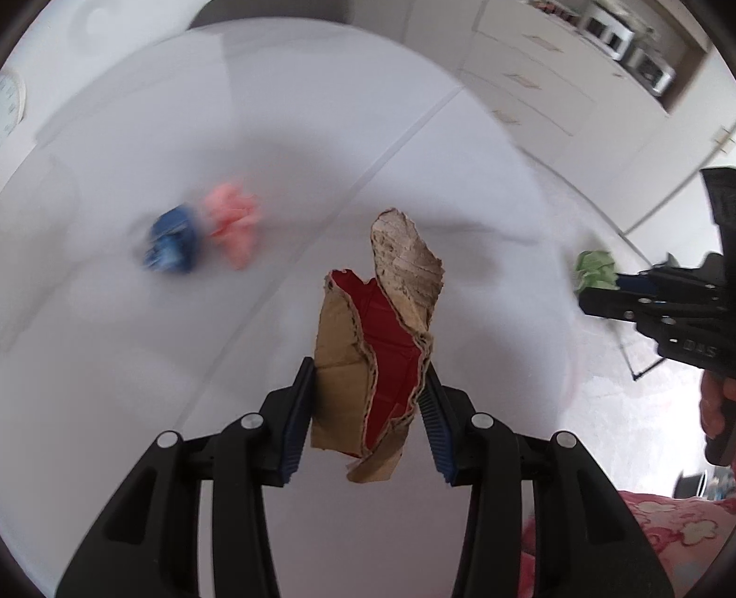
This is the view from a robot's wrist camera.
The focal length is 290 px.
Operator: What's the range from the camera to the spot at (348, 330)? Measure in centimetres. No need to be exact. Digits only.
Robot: 10
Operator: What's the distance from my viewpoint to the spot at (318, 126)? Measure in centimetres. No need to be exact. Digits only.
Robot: 23
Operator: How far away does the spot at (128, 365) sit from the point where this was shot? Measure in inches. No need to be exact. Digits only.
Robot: 5
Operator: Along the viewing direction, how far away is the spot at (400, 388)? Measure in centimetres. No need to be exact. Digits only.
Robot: 9
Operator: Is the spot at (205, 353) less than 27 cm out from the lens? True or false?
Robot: true
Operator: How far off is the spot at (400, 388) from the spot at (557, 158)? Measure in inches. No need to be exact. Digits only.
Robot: 77
